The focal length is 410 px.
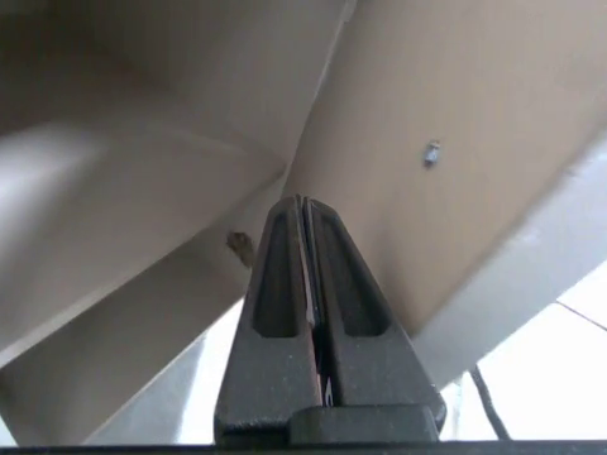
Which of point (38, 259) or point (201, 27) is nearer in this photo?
point (38, 259)

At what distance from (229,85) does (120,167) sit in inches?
6.44

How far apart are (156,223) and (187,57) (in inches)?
9.35

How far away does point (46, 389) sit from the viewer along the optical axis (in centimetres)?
49.3

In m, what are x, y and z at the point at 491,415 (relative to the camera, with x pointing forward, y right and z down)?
(0.860, 0.381, 0.383)

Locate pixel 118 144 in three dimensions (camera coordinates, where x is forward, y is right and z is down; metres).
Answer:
(0.453, -0.211, -0.094)

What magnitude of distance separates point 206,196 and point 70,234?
14.0 cm

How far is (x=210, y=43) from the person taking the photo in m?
0.480

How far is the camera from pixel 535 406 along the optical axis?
908mm

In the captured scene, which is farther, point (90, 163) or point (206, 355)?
point (206, 355)

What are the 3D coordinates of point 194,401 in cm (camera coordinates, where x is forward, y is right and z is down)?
(66.6, -18.2, 28.9)

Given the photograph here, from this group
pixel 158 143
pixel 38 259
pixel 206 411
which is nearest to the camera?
pixel 38 259

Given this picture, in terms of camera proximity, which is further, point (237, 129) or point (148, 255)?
point (237, 129)

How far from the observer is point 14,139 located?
1.357ft

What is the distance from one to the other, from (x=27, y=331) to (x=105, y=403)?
27.0 cm

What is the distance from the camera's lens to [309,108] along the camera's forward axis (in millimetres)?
449

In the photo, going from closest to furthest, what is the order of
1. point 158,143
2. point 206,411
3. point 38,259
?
point 38,259, point 158,143, point 206,411

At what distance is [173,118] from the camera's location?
514 mm

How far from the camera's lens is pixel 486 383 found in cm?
90.6

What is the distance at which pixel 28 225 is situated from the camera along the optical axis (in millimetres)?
348

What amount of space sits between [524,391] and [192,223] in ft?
2.826

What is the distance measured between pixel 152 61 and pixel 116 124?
12.0 centimetres

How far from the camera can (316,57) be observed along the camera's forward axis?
41.8 centimetres
